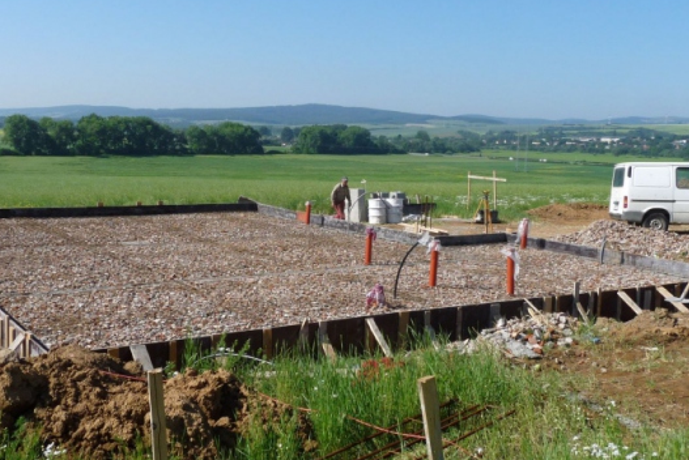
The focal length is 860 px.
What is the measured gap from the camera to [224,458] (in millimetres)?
5531

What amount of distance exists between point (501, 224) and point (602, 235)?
6.50 meters

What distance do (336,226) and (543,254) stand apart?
531cm

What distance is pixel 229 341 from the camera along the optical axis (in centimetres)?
886

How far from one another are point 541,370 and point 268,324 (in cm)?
320

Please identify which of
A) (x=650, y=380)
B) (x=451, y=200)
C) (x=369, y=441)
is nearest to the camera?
(x=369, y=441)

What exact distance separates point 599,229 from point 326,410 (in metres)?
16.2

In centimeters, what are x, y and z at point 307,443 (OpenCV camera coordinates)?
(-25, 143, 578)

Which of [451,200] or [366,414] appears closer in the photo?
[366,414]

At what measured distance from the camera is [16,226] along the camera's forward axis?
1942 cm

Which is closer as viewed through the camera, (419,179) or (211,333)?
(211,333)

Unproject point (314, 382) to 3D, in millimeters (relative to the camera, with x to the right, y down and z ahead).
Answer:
(-243, 1224, 6944)

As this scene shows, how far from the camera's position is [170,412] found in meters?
5.65

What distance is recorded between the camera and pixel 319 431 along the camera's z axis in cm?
592

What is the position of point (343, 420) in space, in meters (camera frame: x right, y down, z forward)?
(-0.01, 1.33, 6.04)

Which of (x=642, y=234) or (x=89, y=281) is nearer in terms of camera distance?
(x=89, y=281)

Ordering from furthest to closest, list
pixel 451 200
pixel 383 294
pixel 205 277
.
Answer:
1. pixel 451 200
2. pixel 205 277
3. pixel 383 294

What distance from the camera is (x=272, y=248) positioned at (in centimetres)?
1665

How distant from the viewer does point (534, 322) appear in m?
10.5

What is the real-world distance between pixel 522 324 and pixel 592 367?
5.50ft

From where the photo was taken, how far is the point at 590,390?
7.82 metres

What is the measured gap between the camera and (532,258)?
53.4 feet

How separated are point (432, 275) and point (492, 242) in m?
5.97
